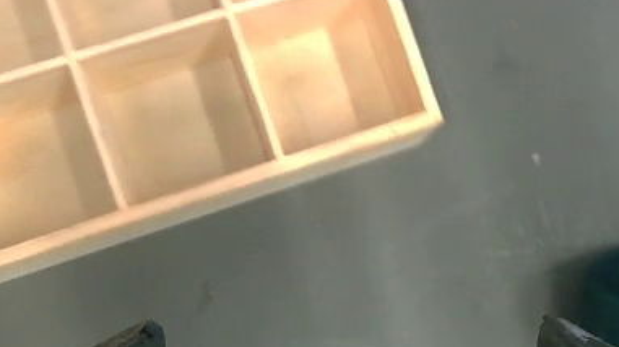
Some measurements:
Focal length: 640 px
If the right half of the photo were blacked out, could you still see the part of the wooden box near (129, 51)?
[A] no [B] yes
B
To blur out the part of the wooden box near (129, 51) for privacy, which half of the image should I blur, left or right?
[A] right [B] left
B
